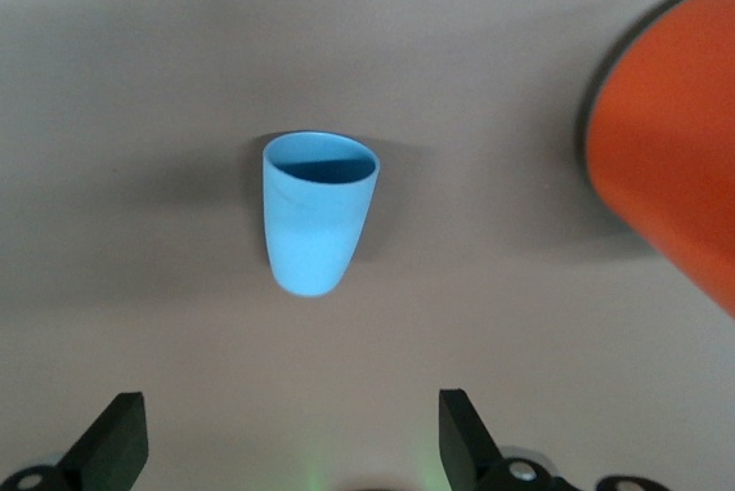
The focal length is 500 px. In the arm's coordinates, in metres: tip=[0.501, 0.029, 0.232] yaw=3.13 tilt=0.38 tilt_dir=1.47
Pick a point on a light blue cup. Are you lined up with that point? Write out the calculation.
Light blue cup: pixel (307, 196)
Where the gripper would land: (314, 186)
Gap right in the picture ~ -0.005 m
Gap up in the picture ~ -0.008 m
Picture right, in the arm's axes = (cos(yaw), sin(yaw)) = (cos(3.13), sin(3.13)) = (-1.000, 0.012)
Picture up, in the arm's axes = (-sin(yaw), cos(yaw)) = (-0.012, -1.000)
Move = gap right * picture right + gap up * picture up = -0.005 * (-1.000, 0.012) + (-0.008) * (-0.012, -1.000) = (0.005, 0.008) m
New position = tip + move = (0.501, 0.029) + (0.005, 0.008) = (0.506, 0.037) m
Length of the move = sqrt(0.005**2 + 0.008**2) = 0.009 m
Lined up (within 0.02 m)? 0.009 < 0.02, so yes
